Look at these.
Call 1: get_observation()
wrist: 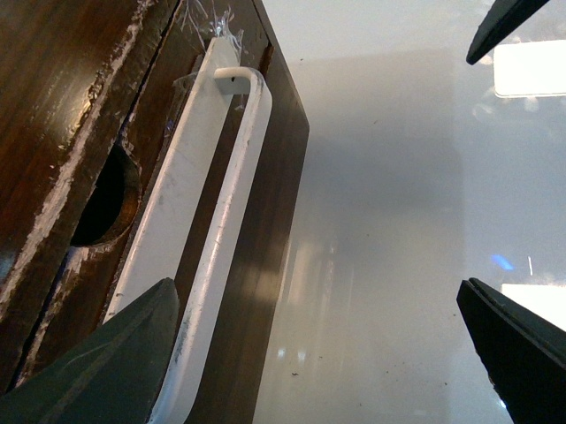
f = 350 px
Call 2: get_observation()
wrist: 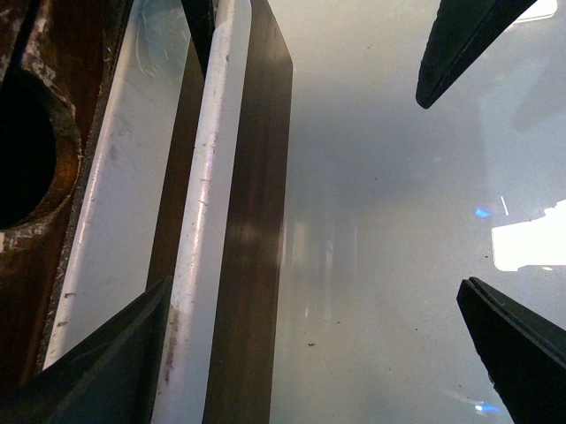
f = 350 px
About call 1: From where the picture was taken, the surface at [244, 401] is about 25 centimetres away.
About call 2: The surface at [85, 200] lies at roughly 10 centimetres from the camera.
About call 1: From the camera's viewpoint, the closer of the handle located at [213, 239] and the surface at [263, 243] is the handle located at [213, 239].
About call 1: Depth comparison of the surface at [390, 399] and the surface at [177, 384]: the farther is the surface at [390, 399].
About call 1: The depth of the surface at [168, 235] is 15 centimetres.
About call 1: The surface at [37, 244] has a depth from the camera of 11 centimetres.
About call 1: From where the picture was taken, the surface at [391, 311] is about 27 centimetres away.
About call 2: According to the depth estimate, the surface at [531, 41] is 26 centimetres from the camera.
